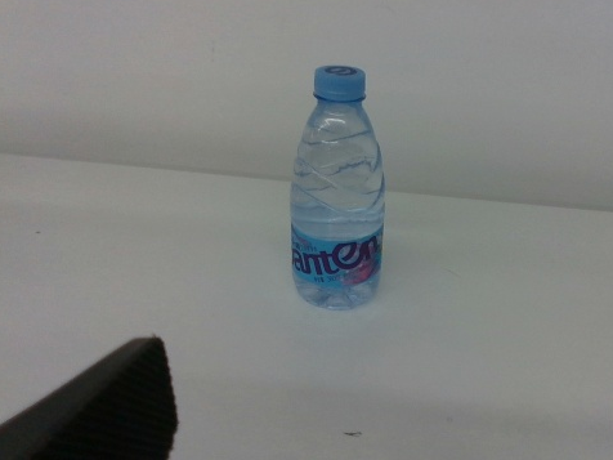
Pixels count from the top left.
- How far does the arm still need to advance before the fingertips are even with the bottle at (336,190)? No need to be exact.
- 24 centimeters.
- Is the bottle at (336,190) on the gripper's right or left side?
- Hmm, left.
